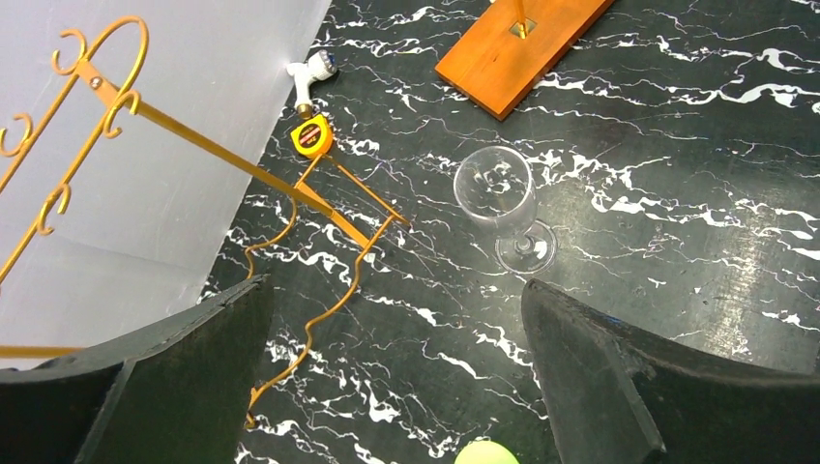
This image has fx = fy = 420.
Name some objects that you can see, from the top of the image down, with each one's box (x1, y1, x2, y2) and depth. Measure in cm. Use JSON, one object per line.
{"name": "wooden paper towel holder", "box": [435, 0, 614, 121], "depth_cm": 52.4}
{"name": "gold metal rack", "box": [0, 16, 409, 406], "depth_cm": 27.2}
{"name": "yellow tape measure", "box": [291, 113, 334, 160], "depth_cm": 61.3}
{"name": "clear wine glass", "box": [454, 146, 557, 275], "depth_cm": 30.7}

